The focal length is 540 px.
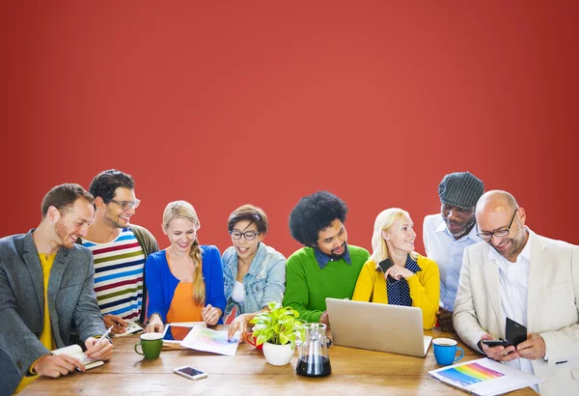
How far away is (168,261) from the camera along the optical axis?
121 inches

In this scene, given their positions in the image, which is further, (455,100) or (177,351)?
(455,100)

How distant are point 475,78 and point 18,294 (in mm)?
3540

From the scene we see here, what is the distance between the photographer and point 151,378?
203 cm

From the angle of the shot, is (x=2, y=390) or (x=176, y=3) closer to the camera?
(x=2, y=390)

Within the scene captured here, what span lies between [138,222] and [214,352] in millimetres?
2191

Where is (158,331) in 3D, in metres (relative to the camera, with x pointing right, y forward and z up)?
(-0.63, 2.60, -0.65)

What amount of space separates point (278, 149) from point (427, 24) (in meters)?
1.54

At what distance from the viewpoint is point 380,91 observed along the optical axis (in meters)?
4.31

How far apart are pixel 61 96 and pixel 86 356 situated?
269 centimetres

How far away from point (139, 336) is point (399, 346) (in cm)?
122

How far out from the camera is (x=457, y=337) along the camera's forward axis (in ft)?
8.38

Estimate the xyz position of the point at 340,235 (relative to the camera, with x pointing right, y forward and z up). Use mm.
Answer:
(297, 3145, -218)

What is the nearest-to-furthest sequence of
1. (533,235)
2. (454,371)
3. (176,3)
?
(454,371) → (533,235) → (176,3)

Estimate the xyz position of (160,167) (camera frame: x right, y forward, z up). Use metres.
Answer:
(-1.03, 4.27, 0.24)

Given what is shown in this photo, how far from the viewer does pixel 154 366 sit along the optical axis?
215cm

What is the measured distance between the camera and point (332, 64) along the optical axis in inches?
169

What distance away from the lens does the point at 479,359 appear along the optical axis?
2.22 meters

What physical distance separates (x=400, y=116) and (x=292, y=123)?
870mm

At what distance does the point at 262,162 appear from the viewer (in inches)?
170

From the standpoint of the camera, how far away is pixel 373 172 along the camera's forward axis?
4305 millimetres

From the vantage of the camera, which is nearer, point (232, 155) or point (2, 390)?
point (2, 390)

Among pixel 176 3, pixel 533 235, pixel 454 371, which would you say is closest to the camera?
pixel 454 371
